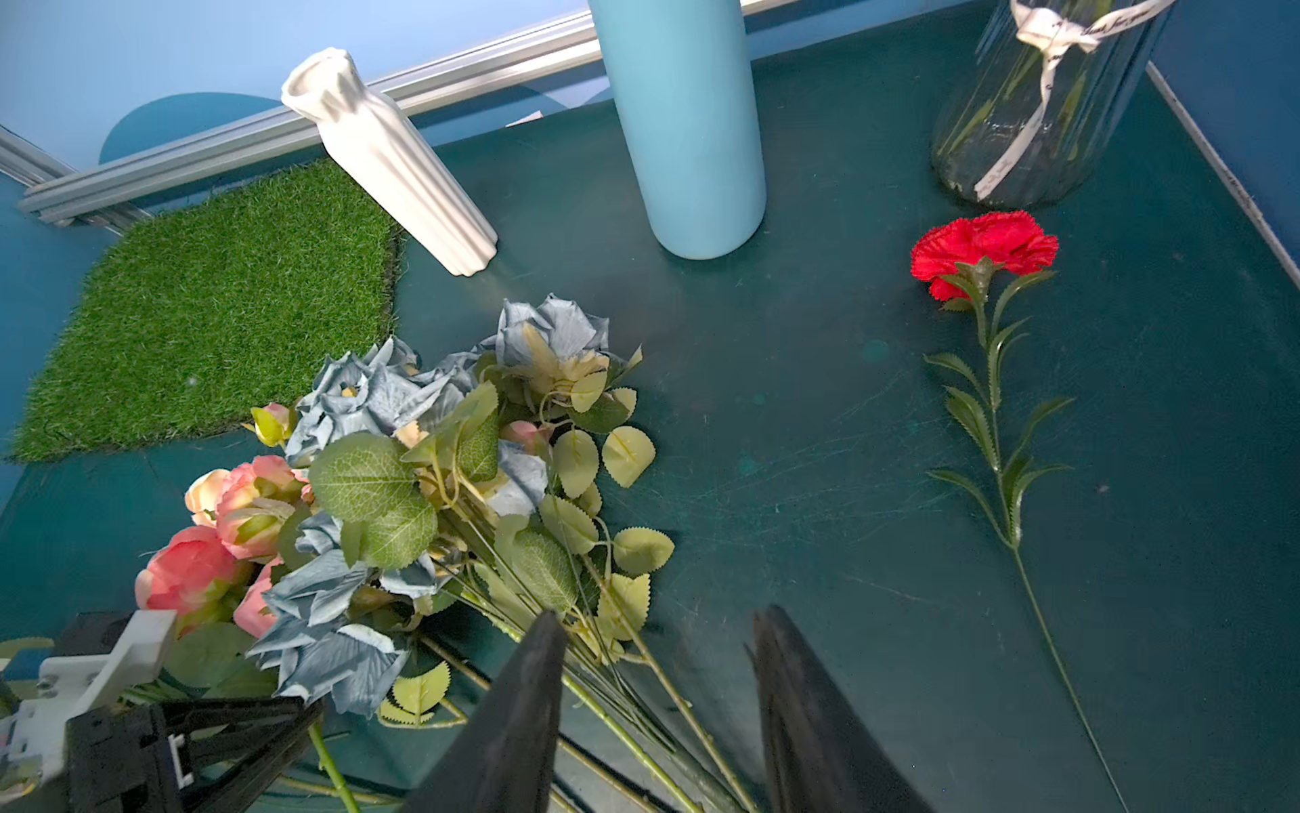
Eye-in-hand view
Not the length, the width: how wide is the vase at pixel (372, 139)? In inches, please. No need to be exact. Just the number.
2
Could you work out the distance between the vase at pixel (372, 139) and the peach rosebud at pixel (191, 571)? In inches, please. No need to be exact. Just the number.
13
The red carnation at pixel (1004, 235) and the peach rosebud at pixel (191, 571): which of them is farther from the lens?
peach rosebud
